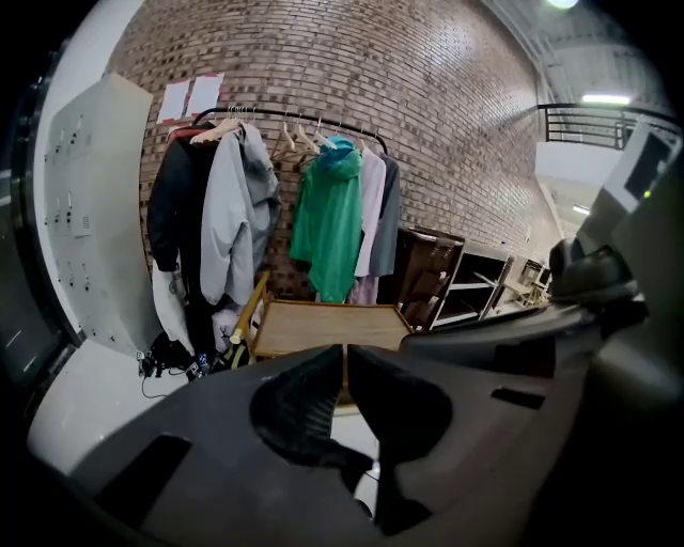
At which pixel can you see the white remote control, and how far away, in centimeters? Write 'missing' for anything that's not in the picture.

missing

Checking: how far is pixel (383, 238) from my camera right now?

69.2 cm

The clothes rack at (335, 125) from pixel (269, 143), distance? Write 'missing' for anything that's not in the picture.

39.7 cm

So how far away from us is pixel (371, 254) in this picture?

72.5 cm

